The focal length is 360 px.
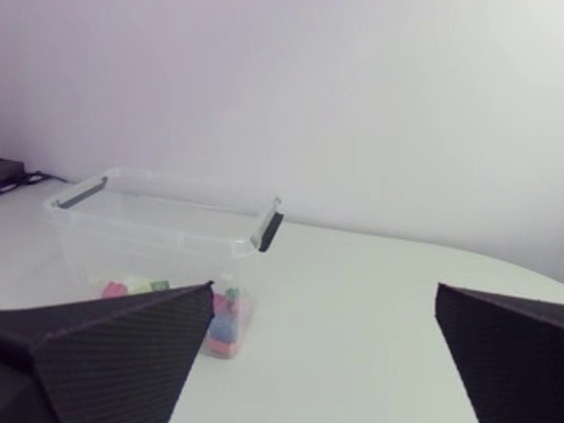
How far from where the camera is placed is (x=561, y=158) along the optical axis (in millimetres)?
622

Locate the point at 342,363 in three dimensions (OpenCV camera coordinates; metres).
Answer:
(0.073, 0.193, 0.429)

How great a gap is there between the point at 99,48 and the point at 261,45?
46.4 centimetres

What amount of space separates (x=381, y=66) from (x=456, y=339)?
0.682m

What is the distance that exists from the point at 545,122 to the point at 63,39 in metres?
1.262

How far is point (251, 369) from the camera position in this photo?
414mm

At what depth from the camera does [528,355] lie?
2.13 inches

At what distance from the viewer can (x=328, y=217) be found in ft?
2.700

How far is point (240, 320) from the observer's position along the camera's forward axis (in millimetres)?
414

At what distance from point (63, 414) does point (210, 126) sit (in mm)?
810

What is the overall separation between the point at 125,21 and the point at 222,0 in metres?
0.277

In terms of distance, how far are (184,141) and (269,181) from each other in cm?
23.1

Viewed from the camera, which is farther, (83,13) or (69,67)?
(69,67)

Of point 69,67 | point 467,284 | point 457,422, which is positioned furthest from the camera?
point 69,67

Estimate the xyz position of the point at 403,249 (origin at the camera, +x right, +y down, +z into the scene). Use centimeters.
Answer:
(25.4, 8.2, 73.2)

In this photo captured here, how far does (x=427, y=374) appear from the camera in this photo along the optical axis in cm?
40.4

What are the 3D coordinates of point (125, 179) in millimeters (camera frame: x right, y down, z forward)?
(-250, -48, 540)

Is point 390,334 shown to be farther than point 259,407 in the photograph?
Yes

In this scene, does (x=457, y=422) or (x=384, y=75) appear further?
(x=384, y=75)

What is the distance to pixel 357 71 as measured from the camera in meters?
0.682

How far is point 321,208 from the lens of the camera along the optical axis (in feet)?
2.685

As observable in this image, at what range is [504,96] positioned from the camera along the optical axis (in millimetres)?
616

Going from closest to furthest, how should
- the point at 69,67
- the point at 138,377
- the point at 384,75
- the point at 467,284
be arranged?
the point at 138,377, the point at 467,284, the point at 384,75, the point at 69,67
